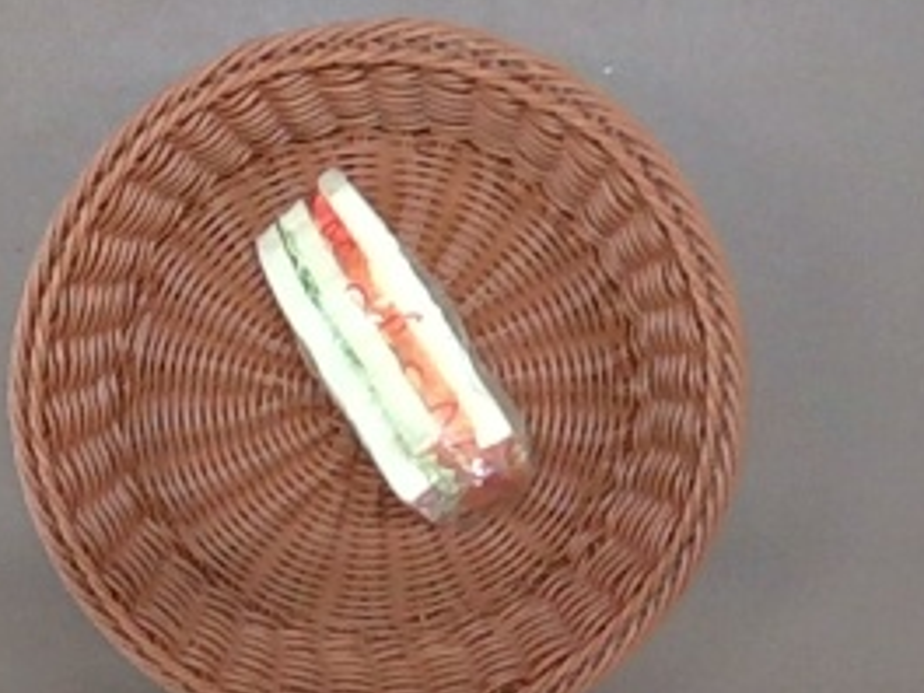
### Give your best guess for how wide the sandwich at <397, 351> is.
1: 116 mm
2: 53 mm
2: 53 mm

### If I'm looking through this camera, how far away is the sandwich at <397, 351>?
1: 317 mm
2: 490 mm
2: 490 mm

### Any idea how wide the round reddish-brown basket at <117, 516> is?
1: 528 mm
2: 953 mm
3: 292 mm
3: 292 mm

